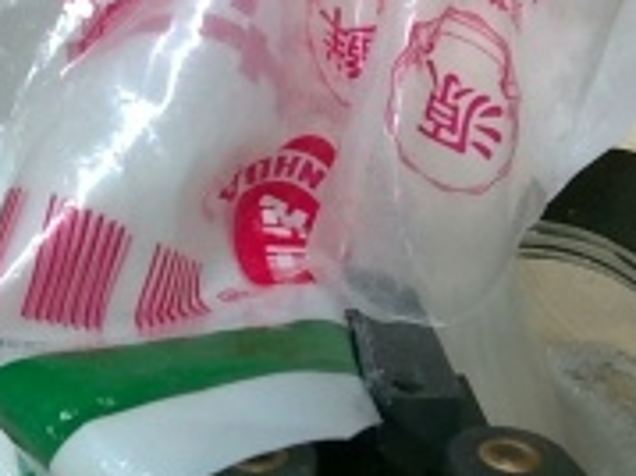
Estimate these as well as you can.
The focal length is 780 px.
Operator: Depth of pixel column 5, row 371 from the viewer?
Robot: 8.3 cm
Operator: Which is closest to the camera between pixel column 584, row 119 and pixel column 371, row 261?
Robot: pixel column 371, row 261
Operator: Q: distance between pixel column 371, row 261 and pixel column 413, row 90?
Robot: 3.3 cm
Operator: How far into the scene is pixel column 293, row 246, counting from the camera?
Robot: 9.5 cm
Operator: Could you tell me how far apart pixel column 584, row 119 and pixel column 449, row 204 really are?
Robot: 3.4 cm
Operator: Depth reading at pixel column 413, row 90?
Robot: 11.7 cm
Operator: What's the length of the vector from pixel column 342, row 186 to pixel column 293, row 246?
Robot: 1.5 cm
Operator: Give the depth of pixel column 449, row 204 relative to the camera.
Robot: 10.8 cm
